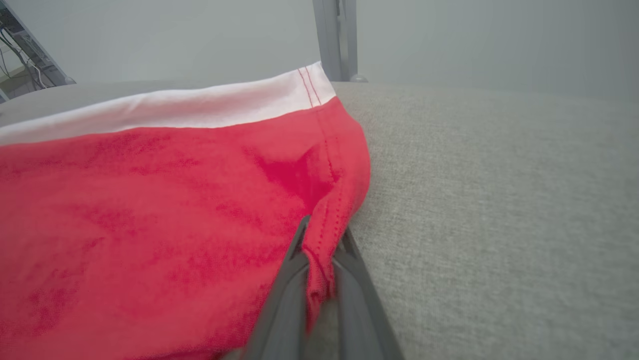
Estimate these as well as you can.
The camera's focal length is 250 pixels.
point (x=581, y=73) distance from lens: 348 mm
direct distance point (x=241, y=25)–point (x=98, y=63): 633 mm
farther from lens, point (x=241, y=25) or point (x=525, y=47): Point (x=241, y=25)
